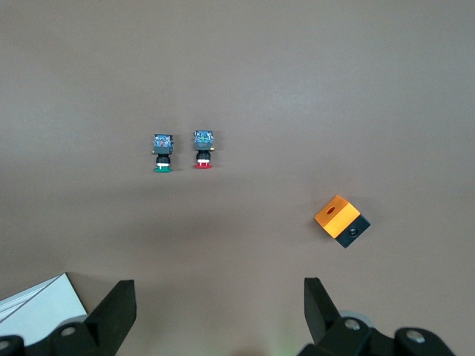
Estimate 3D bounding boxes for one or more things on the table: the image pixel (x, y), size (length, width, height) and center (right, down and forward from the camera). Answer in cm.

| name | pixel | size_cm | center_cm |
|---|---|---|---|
| orange and black block | [339, 218] | [7.5, 7.1, 8.2] | [21.5, 8.6, 60.2] |
| small blue robot figurine | [162, 143] | [7.8, 3.8, 3.3] | [-15.7, -5.4, 61.4] |
| small blue robot figurine | [203, 139] | [7.8, 3.5, 2.8] | [-7.0, -6.1, 61.3] |

